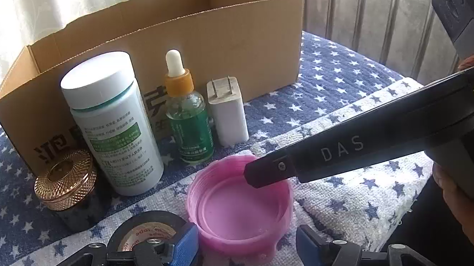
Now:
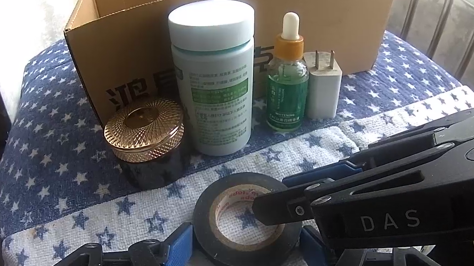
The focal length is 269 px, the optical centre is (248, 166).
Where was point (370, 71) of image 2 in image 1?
[296, 84]
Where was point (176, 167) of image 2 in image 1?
[98, 210]
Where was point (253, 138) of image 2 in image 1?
[166, 174]
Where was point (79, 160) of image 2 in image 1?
[27, 210]
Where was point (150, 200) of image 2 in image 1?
[78, 241]
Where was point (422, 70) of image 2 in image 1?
[355, 71]
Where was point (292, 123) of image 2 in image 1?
[200, 155]
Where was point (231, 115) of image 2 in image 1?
[131, 158]
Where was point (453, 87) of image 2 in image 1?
[392, 81]
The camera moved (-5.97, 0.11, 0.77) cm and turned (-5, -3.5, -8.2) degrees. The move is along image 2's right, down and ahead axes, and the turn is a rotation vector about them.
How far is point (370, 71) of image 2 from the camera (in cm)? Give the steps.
Match in image 1: (296, 84)
Lens distortion: too large to triangulate
Depth by eye ≈ 29.7 cm
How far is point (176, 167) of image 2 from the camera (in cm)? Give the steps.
Match in image 1: (98, 210)
Lens distortion: too large to triangulate
Depth by eye ≈ 18.3 cm
